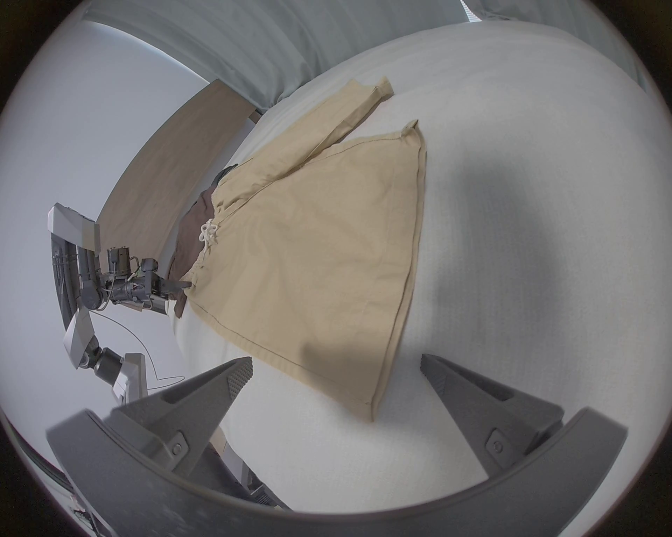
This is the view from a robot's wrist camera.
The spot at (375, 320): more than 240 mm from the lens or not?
no
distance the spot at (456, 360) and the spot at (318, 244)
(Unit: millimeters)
approximately 135 mm
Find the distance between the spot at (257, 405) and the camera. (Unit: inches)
approximately 5.4 in
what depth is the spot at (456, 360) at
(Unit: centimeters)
approximately 7.5 cm
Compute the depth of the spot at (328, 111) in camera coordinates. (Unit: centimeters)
approximately 28.9 cm
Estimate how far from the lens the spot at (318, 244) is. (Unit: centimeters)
approximately 16.4 cm
